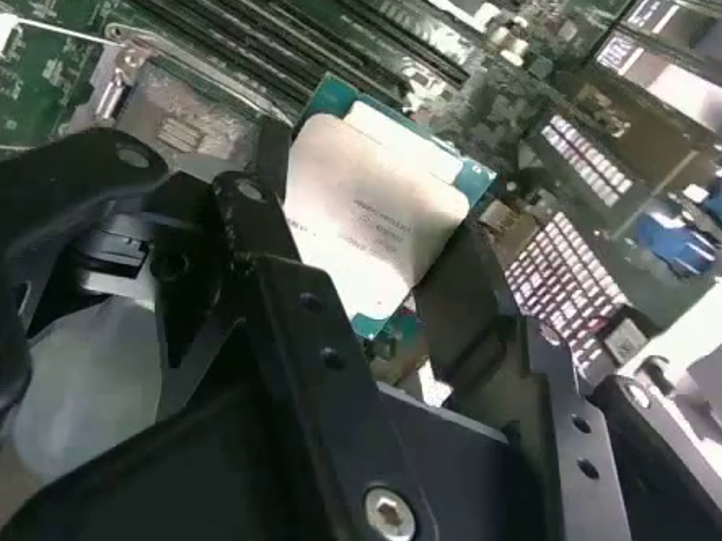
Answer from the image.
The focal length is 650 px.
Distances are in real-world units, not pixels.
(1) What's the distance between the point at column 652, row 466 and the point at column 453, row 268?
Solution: ~57 millimetres
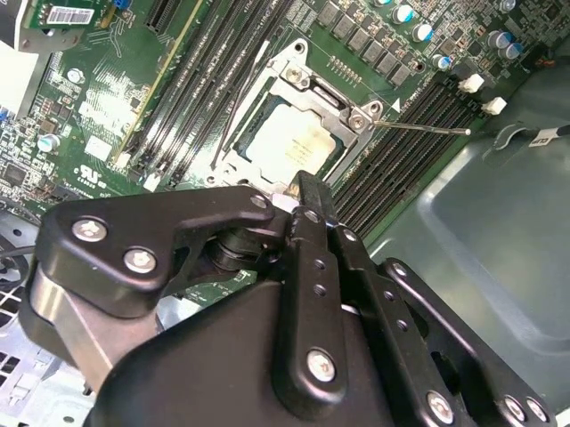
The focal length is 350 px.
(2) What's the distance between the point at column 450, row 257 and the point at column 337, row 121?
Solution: ~100 millimetres
